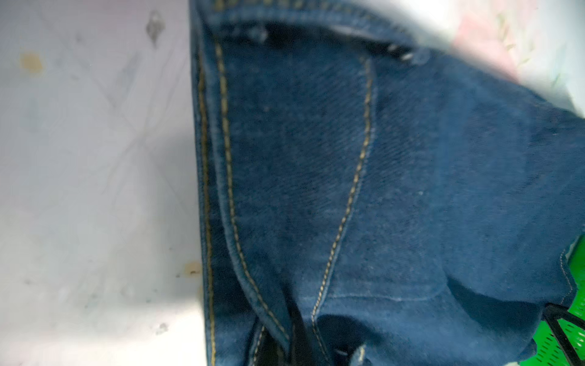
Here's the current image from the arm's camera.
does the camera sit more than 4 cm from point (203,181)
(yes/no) yes
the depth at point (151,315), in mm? I'd say 85 mm.
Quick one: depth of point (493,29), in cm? 13.2 cm from the camera.
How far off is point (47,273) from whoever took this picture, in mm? 68 mm, roughly.
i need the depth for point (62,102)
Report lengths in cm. Roughly 6.0 cm from the viewpoint.
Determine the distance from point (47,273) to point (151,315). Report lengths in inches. About 1.5 in, straight-line.
